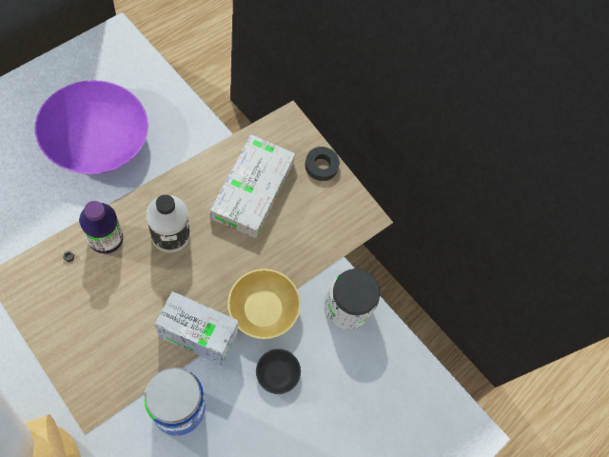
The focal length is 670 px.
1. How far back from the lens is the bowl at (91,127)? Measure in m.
The camera is 1.28 meters from the bowl at (91,127).
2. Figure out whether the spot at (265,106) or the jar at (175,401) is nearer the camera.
It looks like the jar at (175,401) is nearer.
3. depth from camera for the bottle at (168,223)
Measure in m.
The bottle at (168,223) sits about 1.11 meters away.
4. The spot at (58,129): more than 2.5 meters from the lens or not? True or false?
False
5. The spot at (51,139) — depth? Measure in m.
The spot at (51,139) sits about 1.25 meters away.
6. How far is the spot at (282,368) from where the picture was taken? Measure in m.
It's about 1.15 meters away.
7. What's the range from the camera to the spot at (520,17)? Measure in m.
Its depth is about 0.97 meters.
